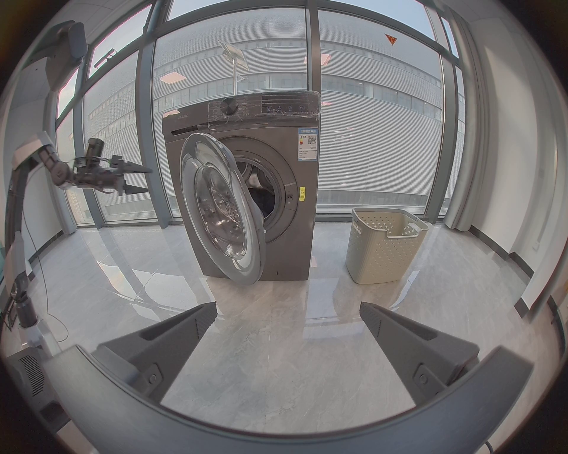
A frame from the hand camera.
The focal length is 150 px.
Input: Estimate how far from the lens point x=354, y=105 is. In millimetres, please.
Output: approximately 948 millimetres
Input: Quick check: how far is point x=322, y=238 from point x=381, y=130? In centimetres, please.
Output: approximately 106.1 centimetres
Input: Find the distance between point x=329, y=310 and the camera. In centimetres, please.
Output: approximately 63.7 centimetres
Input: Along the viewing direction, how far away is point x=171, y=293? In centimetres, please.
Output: approximately 68.2 centimetres
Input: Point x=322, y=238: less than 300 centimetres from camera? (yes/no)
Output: yes
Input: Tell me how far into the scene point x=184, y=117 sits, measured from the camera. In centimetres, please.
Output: approximately 41.4 centimetres
